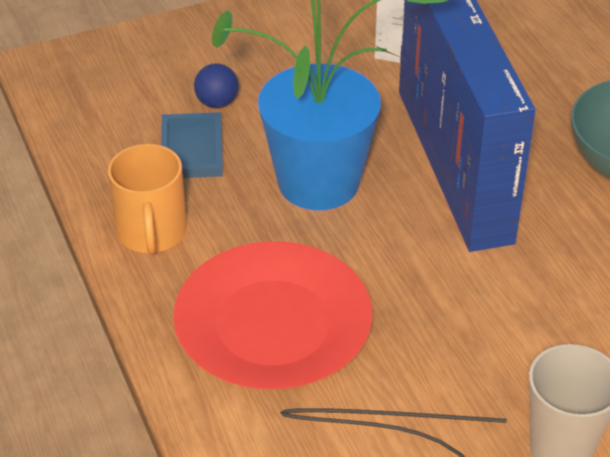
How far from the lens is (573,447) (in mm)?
1314

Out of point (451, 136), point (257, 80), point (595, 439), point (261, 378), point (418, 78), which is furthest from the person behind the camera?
point (257, 80)

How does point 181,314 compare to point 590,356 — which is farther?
point 181,314

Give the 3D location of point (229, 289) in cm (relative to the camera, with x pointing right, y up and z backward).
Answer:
(-8.3, -6.7, -152.7)

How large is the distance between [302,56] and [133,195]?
0.781 feet

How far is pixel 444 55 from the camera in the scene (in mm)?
1545

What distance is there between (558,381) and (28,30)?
83.83 inches

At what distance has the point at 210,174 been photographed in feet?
5.454

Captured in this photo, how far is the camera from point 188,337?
1.463m

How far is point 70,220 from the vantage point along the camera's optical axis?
1613 mm

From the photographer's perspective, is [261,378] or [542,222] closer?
[261,378]

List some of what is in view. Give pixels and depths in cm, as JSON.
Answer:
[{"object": "box", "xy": [467, 116], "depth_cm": 149.3}, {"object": "mug", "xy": [151, 209], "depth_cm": 151.1}]

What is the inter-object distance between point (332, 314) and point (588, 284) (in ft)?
0.948

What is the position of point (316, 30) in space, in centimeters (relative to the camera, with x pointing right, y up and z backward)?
(1.2, 21.5, -150.7)

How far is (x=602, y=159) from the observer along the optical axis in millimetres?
1595

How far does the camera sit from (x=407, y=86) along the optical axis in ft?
5.671

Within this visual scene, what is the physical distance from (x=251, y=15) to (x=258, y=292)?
0.520 m

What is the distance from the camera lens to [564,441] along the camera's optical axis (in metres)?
1.308
